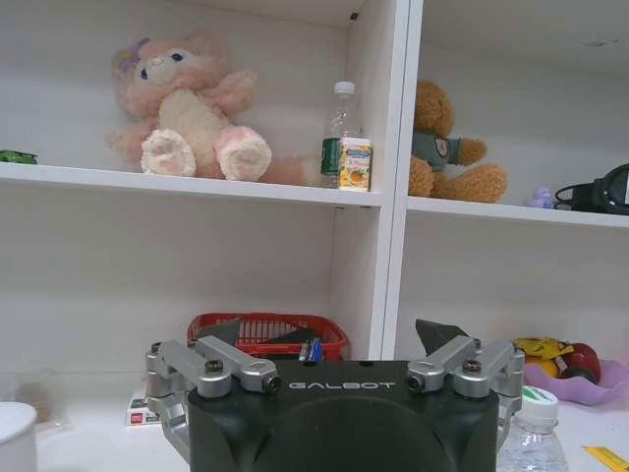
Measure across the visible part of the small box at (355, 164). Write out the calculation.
Actual size ≈ 4.4 cm
Opposite edges: (339, 163), (369, 165)
Size in pixels = √((369 − 339)² + (165 − 163)²) = 30 px
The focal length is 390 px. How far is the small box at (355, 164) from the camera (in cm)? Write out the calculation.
Distance = focal length × actual size / size in pixels = 390 × 4.4 / 30 = 57.2 cm
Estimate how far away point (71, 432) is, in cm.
50.9
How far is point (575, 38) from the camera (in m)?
0.704
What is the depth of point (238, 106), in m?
0.605
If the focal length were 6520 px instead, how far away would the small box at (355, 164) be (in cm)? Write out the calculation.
Distance = focal length × actual size / size in pixels = 6520 × 4.4 / 30 = 956.3 cm
